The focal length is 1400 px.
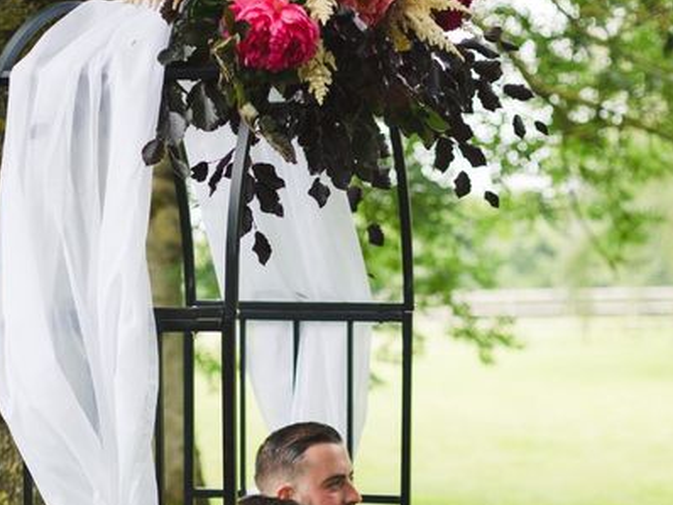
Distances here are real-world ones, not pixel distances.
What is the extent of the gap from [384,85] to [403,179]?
0.83 meters

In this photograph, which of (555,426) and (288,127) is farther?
(555,426)

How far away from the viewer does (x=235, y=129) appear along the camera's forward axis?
264 cm

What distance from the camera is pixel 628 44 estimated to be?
647cm

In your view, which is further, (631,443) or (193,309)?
(631,443)

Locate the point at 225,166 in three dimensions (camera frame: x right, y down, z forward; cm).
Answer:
(-21, -17, 268)

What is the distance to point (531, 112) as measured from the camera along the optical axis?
6965 millimetres

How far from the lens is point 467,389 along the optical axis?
66.1 feet

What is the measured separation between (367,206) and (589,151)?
1.18 meters

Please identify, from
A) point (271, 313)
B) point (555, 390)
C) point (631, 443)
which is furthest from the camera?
point (555, 390)

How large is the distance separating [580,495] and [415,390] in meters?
7.62

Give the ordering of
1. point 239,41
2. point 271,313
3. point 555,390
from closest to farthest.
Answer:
point 239,41, point 271,313, point 555,390

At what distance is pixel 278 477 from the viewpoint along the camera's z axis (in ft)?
10.1

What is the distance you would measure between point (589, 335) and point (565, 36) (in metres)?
23.8

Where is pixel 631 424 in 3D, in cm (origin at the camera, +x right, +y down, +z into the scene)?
(327, 191, 1567)

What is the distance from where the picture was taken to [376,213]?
6.61 meters

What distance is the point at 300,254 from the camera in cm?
338

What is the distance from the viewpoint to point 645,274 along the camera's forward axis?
84.4 feet

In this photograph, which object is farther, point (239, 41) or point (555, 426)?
point (555, 426)

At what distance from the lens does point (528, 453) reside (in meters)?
14.1

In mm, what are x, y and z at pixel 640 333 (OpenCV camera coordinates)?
(6353, 1694, 29525)

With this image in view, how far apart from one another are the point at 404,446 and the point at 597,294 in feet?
101

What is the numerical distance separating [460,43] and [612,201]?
475 cm
